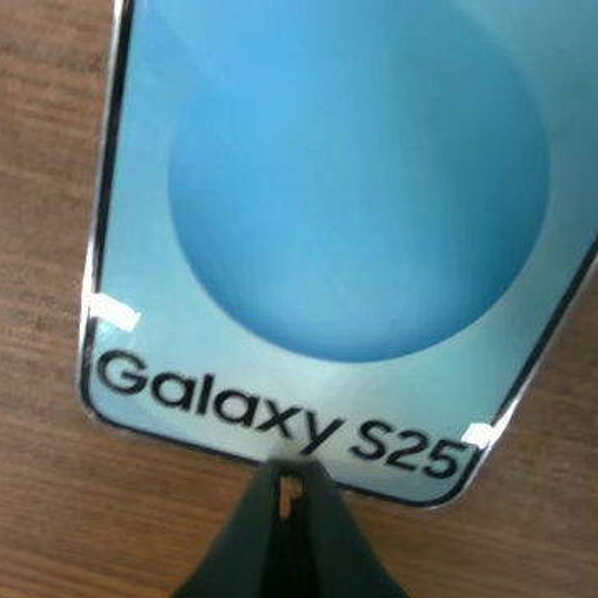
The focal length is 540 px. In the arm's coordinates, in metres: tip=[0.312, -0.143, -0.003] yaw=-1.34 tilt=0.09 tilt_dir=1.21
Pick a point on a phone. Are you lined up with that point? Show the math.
Phone: pixel (379, 160)
Going straight down, the gripper lands at: (294, 459)
Offset right in the image ≈ 0.011 m
Offset up in the image ≈ 0.058 m
Image right, in the arm's axes = (cos(yaw), sin(yaw)) = (cos(-1.34), sin(-1.34)) = (0.229, -0.973)
Image up, in the arm's axes = (-sin(yaw), cos(yaw)) = (0.973, 0.229)
Move = offset right × image right + offset up × image up = 0.011 × (0.229, -0.973) + 0.058 × (0.973, 0.229) = (0.059, 0.003) m
Goal = tip + move = (0.312, -0.143) + (0.059, 0.003) = (0.371, -0.140) m
Length of the move = √(0.059² + 0.003²) = 0.059 m
Lined up (within 0.02 m)? 0.059 ≥ 0.02, so no
